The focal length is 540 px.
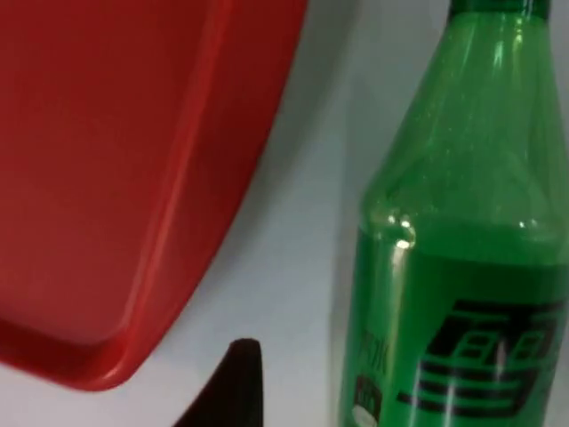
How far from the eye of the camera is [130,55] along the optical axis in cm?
18.6

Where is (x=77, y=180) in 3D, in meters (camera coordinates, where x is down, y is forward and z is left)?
(-0.018, 0.198, 0.074)

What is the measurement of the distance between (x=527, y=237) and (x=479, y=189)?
0.015 m

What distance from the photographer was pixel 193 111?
174 millimetres

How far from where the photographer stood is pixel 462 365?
0.129m

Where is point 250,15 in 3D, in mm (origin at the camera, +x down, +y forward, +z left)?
(-63, 162, 10)

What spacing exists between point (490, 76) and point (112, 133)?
12.5 centimetres

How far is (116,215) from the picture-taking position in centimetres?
19.7

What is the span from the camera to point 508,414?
132mm

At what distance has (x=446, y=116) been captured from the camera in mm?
136

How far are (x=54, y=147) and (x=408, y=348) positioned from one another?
5.61 inches

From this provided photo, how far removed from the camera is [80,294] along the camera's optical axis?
0.205 metres

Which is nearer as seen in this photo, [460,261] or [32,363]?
[460,261]

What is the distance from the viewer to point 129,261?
198 mm

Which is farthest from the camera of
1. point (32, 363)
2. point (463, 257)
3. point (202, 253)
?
point (32, 363)

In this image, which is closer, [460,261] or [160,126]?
[460,261]

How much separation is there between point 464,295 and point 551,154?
43 millimetres

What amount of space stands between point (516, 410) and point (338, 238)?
80 millimetres

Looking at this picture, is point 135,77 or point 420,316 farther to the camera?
point 135,77

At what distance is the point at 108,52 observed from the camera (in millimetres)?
187

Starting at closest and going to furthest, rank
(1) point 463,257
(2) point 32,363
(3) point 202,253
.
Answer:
(1) point 463,257
(3) point 202,253
(2) point 32,363

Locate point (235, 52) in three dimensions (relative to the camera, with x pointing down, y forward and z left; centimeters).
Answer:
(-5.3, 16.4, 1.5)
